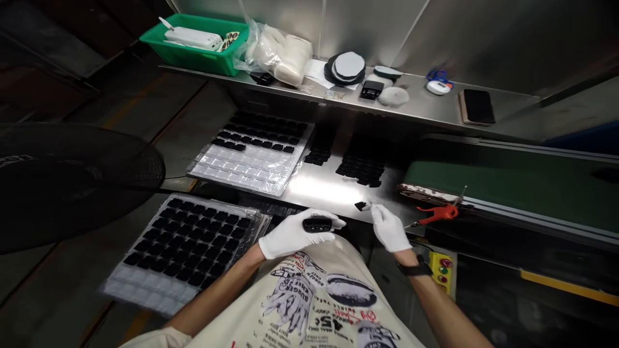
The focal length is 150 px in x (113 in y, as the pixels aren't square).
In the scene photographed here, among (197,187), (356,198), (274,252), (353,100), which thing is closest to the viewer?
(274,252)

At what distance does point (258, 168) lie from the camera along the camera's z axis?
28.72 inches

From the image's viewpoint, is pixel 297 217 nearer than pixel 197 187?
Yes

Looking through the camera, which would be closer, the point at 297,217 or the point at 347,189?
the point at 297,217

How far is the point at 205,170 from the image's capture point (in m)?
0.72

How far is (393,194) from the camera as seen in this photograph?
734 mm

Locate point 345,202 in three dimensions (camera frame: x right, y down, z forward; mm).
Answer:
(179, 167, 705)

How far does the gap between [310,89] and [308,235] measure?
0.48m

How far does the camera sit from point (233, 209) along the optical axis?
745 mm

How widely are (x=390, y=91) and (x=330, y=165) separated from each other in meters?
0.46

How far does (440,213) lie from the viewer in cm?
51.6

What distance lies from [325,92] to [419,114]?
0.27 m

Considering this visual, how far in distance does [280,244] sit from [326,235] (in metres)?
0.09

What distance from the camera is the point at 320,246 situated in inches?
16.11

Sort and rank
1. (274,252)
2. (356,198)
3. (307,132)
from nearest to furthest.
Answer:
(274,252)
(356,198)
(307,132)

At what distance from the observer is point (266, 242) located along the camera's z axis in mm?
279

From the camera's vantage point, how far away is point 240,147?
766 mm

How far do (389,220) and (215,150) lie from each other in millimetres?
832

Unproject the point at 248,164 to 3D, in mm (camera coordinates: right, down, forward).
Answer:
(-289, -73, 740)

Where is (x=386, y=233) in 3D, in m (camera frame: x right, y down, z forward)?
(0.185, 0.180, 0.352)

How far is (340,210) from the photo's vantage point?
0.70m

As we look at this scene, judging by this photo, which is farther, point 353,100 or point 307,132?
point 307,132

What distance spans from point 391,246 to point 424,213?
1.636ft
